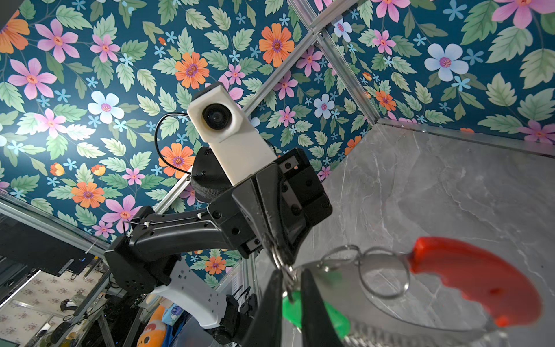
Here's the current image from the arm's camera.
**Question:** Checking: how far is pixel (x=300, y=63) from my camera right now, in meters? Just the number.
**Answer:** 0.689

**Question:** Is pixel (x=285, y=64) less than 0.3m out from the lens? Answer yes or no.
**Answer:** No.

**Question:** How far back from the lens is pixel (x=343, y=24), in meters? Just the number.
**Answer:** 0.558

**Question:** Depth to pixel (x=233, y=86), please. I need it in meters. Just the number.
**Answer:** 0.657

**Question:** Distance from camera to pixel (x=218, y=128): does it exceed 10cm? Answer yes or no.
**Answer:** Yes.

